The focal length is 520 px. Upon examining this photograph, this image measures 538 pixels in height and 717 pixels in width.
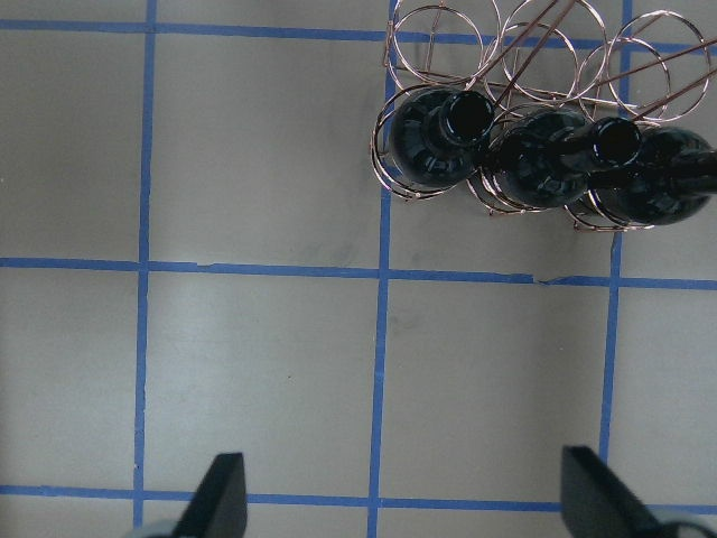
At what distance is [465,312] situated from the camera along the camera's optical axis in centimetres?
53.6

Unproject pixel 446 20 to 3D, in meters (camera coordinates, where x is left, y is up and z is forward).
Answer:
(-0.086, 0.250, 0.524)

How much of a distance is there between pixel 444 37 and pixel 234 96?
0.22m

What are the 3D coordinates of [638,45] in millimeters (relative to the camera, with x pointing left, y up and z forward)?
(-282, 228, 528)

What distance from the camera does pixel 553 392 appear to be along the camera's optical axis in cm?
54.1

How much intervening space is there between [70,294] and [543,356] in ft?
1.61

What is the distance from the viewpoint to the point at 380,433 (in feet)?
1.77

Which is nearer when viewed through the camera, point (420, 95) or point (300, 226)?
point (420, 95)

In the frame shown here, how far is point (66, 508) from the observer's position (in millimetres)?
540

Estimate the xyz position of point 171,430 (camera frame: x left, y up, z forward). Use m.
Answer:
(0.195, -0.167, 0.538)

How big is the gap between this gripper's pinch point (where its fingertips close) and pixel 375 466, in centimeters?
40.9

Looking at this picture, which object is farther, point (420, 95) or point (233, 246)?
point (233, 246)

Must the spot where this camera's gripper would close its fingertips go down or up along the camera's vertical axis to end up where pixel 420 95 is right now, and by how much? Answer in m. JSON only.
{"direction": "up", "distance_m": 0.177}

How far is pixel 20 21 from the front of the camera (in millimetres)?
520

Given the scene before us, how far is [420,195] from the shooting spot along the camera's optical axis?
0.52m

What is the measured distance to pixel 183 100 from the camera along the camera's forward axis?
525 mm

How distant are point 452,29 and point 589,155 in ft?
0.98

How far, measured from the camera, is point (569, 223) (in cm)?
53.4

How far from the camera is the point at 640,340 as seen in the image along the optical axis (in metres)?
0.54

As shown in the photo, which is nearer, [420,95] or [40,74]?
[420,95]

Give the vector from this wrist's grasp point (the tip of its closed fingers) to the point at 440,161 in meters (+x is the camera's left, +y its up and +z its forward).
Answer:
(-0.043, 0.131, 0.195)

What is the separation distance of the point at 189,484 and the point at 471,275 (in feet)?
1.19

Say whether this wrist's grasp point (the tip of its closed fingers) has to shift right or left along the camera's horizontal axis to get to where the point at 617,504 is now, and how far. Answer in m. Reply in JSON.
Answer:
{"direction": "right", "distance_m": 0.044}

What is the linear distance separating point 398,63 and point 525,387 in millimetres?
356

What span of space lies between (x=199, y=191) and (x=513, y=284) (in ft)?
1.09
